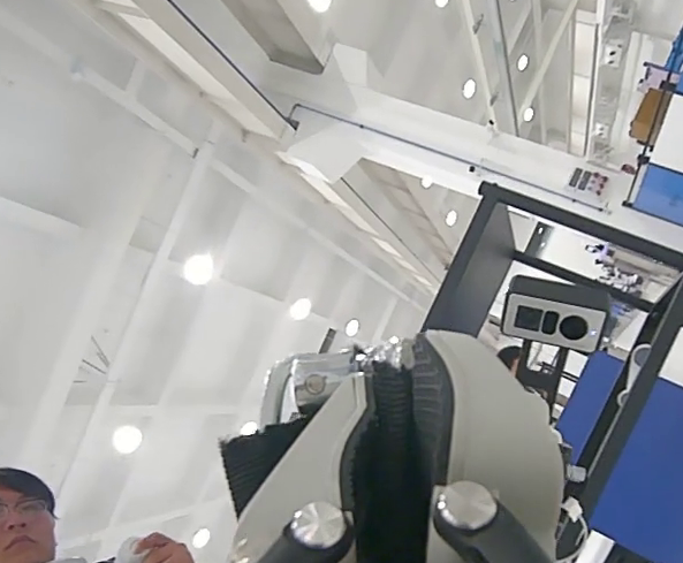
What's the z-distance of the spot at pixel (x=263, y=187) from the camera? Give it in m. Around 4.526 meters
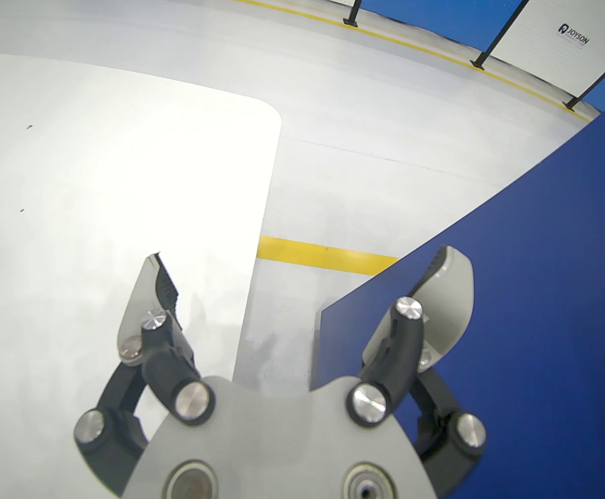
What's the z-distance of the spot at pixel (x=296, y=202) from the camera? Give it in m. Around 1.070 meters
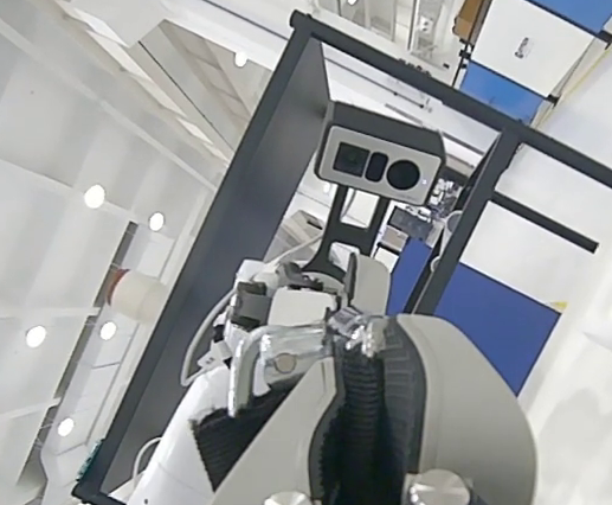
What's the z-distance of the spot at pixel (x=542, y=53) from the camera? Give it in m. Around 4.304 meters
